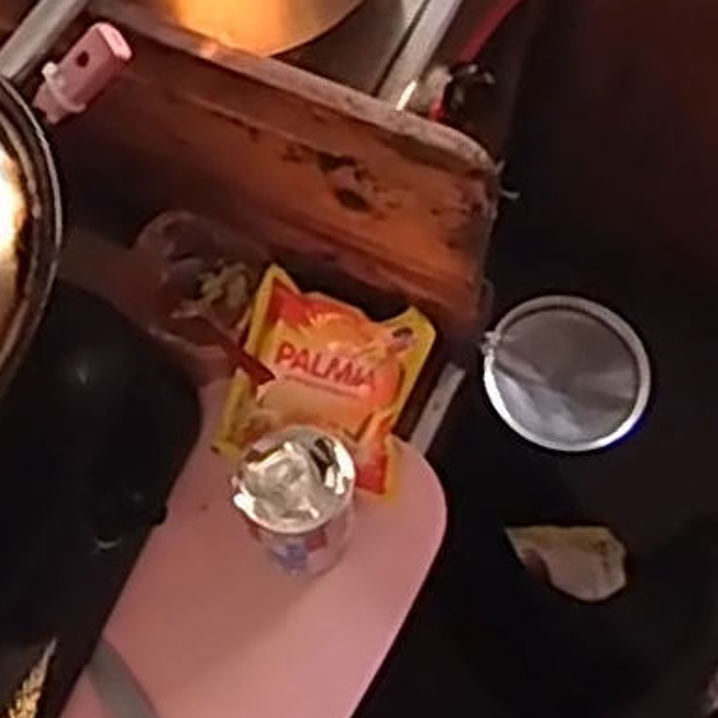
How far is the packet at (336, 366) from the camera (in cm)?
89.2
